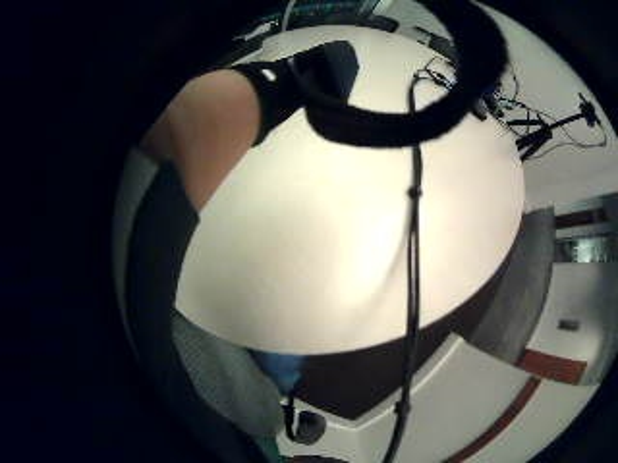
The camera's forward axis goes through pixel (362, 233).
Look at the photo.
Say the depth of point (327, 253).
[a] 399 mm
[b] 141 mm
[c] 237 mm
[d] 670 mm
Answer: b
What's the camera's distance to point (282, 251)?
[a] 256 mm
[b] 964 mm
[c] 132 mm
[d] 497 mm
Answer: c
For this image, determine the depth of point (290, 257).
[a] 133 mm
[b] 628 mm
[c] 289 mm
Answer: a
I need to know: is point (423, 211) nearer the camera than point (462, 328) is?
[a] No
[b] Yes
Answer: b
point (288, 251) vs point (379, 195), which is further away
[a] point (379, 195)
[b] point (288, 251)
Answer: a
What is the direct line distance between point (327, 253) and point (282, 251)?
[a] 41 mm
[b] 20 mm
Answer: a
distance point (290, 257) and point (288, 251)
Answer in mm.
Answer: 6 mm
